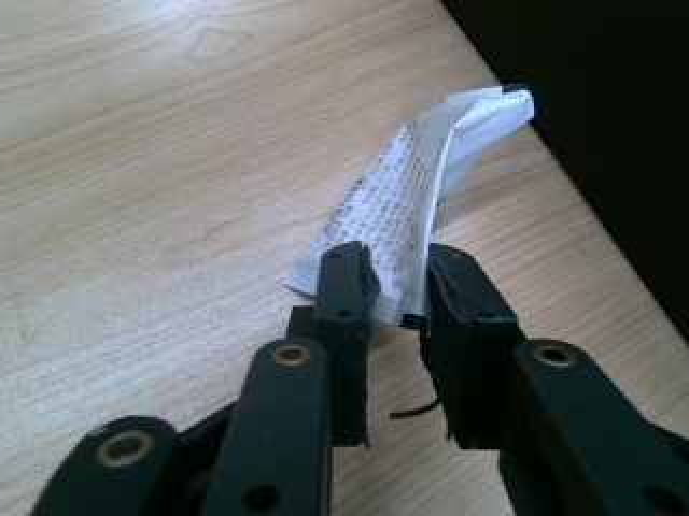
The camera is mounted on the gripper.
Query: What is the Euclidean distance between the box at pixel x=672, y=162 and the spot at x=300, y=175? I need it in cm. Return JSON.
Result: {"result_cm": 9.5}
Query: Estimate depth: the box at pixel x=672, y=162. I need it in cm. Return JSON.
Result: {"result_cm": 11.4}
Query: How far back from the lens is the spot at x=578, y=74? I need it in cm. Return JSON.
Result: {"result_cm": 12.7}
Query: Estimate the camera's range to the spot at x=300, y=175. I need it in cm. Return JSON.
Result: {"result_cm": 13.0}
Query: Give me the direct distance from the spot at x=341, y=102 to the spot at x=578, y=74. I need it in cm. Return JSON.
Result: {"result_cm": 6.7}
